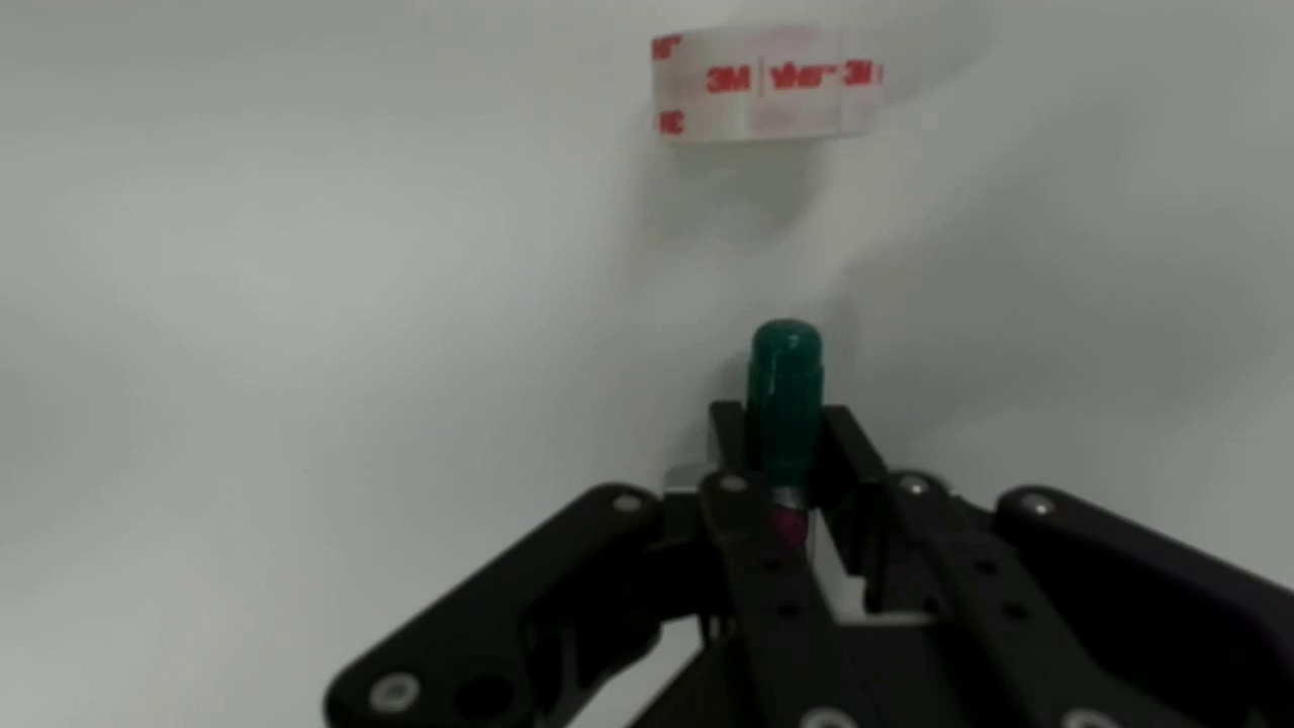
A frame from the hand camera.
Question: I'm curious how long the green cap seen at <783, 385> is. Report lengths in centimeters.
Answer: Probably 3.8 centimeters.

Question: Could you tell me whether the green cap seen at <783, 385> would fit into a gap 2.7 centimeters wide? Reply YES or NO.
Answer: YES.

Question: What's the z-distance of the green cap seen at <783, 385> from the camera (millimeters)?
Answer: Approximately 162 millimeters.

